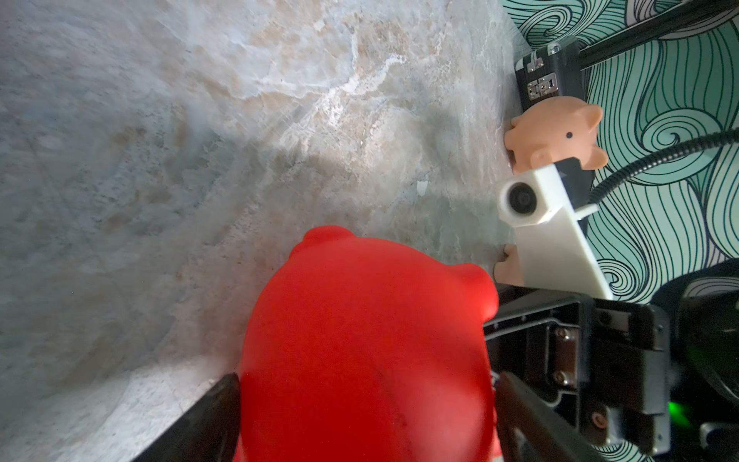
Looking through the camera, point column 497, row 235 is about 36.1 centimetres away.
Looking at point column 64, row 114 and point column 305, row 194, the camera sits closer to point column 64, row 114.
Between point column 197, row 205 and point column 396, row 340, the one closer to the camera is point column 396, row 340.
Between point column 311, row 64 and point column 482, row 352, the object deeper in the scene is point column 311, row 64.
As the crow flies, point column 305, row 194 to point column 482, row 352 is 12.3 centimetres.
